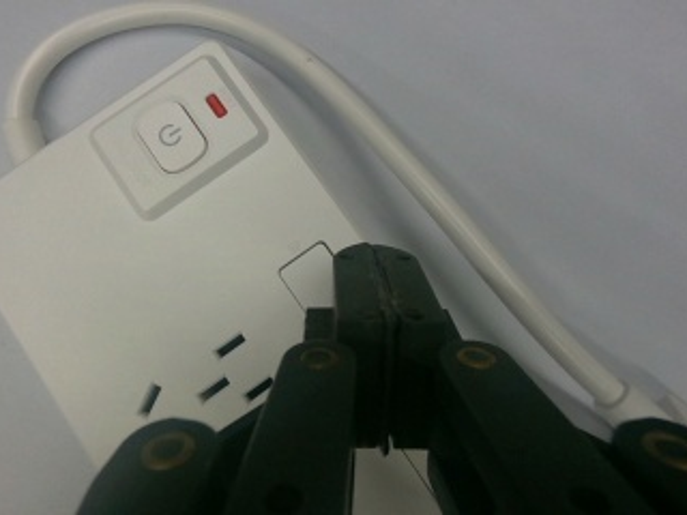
distance from pixel (284, 275) to the small red indicator light at (217, 104)? A rough figure will do. Don't use digits. Answer: two inches
Tell me which of pixel (110, 99) and the small red indicator light at (217, 104) is more distant from the lens. Answer: pixel (110, 99)
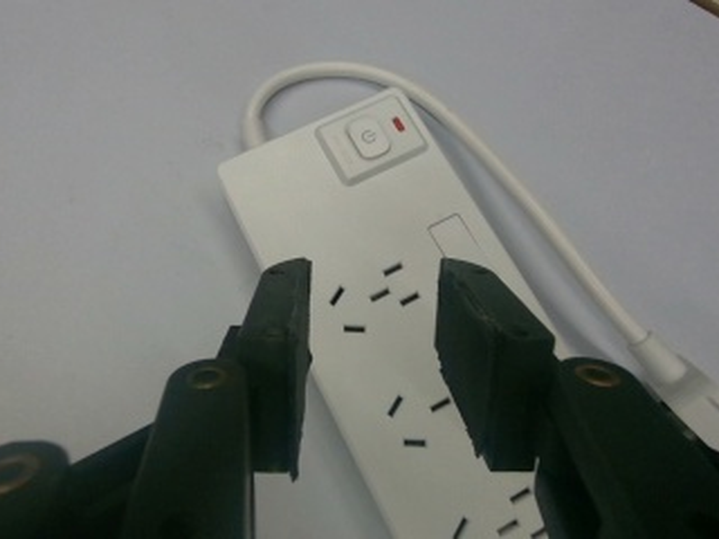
distance from pixel (97, 142) to the power button at (369, 140)? A rough figure will do. Don't use digits. Answer: five inches
Tell me which of pixel (135, 209) and pixel (562, 28) is more distant from the lens. Answer: pixel (562, 28)
